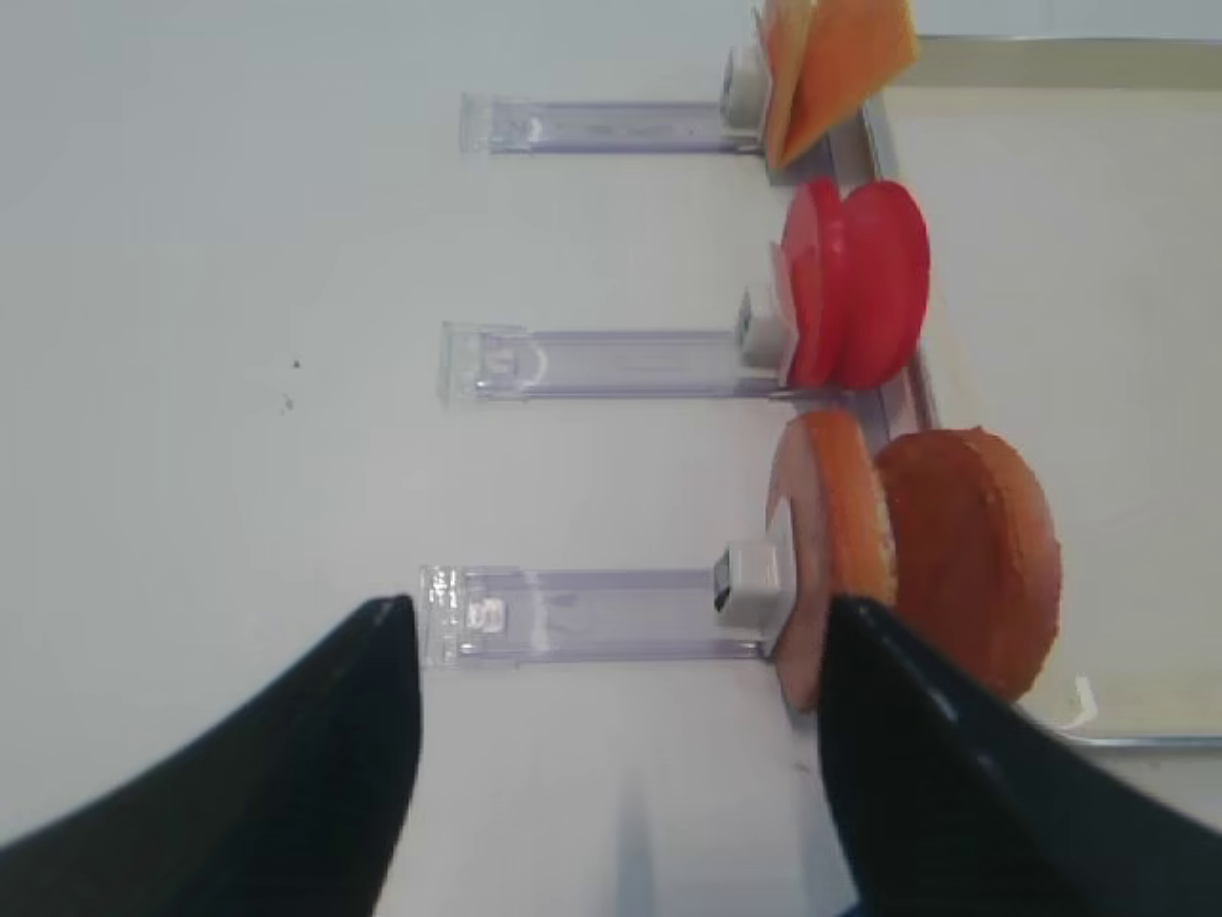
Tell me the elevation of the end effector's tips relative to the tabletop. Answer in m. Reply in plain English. The tool tip's height over the tabletop is 0.216 meters.
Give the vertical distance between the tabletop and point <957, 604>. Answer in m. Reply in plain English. Point <957, 604> is 0.065 meters above the tabletop.
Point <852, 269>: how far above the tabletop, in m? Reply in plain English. Relative to the tabletop, the height of point <852, 269> is 0.071 meters.
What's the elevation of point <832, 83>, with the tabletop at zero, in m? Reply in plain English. Point <832, 83> is 0.051 meters above the tabletop.
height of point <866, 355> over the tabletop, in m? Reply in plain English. Relative to the tabletop, the height of point <866, 355> is 0.048 meters.
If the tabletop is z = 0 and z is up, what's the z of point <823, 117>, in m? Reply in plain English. Measured up from the tabletop, point <823, 117> is at 0.039 meters.
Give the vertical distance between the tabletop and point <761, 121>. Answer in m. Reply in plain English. Relative to the tabletop, the height of point <761, 121> is 0.019 meters.
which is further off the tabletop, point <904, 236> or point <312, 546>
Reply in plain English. Of point <904, 236> and point <312, 546>, point <904, 236> is higher.
